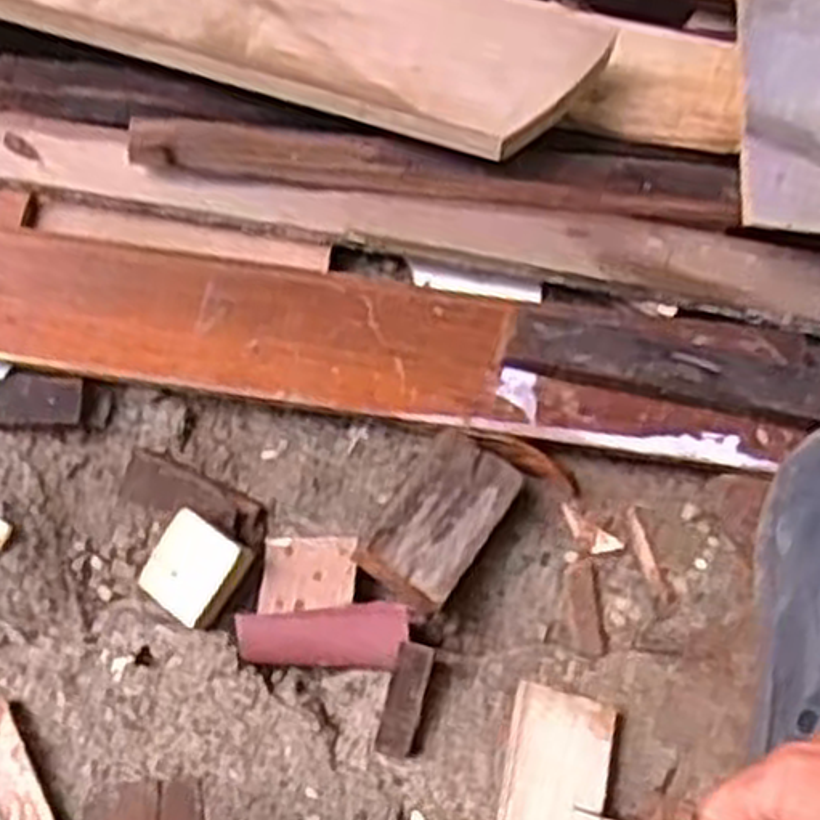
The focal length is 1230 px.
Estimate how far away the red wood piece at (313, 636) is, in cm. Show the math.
Endpoints: (235, 630), (409, 638)
Real size ~ 10.3 cm
Apparent size = sqrt((409 - 235)**2 + (638 - 630)**2) = 174 px
Distance from the camera = focal length * real size / apparent size = 1230 * 10.3 / 174 = 72.8 cm
